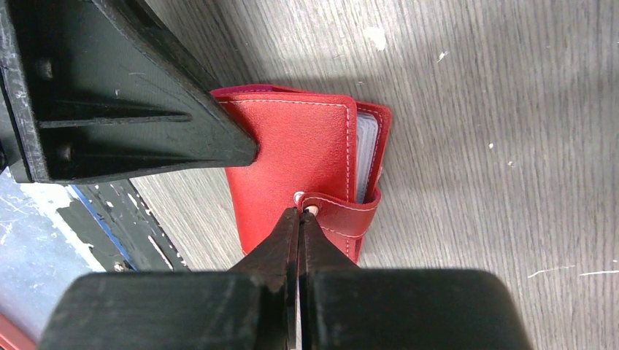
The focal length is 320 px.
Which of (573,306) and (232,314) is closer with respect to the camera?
(232,314)

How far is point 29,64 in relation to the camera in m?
0.089

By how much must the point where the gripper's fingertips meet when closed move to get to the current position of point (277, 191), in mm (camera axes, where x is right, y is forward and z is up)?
(-11, 4, 12)

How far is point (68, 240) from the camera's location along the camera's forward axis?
0.299 metres

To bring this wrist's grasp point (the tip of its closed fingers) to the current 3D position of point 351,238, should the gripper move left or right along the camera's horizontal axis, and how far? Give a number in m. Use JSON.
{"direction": "right", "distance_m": 0.026}

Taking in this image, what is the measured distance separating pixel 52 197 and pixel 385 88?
28.9cm

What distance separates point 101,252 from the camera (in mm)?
290

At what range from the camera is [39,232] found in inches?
12.19

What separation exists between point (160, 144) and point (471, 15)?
129 mm

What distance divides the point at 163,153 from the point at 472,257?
6.35 inches

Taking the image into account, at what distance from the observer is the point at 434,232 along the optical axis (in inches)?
6.60

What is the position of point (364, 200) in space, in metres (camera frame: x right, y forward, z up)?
(0.029, 0.153, -0.010)

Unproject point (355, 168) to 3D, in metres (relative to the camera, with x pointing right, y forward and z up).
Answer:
(0.021, 0.134, 0.004)

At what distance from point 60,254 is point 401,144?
35.4cm

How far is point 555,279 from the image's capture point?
0.159 metres

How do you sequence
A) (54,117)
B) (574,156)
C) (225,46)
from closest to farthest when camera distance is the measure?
1. (54,117)
2. (574,156)
3. (225,46)

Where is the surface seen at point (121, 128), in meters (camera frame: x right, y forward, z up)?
(-0.070, 0.119, 0.019)

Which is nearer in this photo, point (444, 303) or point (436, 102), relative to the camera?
point (444, 303)

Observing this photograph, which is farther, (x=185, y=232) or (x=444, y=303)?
(x=185, y=232)

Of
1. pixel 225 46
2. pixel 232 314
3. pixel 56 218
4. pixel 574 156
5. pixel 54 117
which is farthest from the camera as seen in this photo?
pixel 56 218

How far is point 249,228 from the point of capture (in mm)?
174

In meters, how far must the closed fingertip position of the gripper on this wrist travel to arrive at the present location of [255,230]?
0.035

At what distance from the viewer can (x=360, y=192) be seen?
0.149 meters

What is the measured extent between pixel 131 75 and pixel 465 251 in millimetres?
174

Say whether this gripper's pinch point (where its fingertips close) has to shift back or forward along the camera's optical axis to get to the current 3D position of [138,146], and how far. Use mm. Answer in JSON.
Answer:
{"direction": "back", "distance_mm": 25}

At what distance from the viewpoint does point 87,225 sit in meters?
0.273
